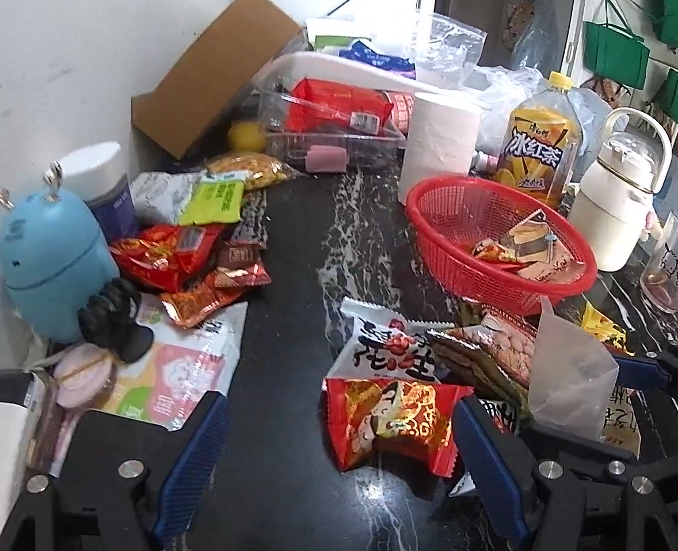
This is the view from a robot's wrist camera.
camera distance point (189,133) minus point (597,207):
8.8 cm.
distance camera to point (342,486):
16.1 cm.
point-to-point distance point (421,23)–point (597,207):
50.7 cm.
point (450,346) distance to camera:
19.4 cm.
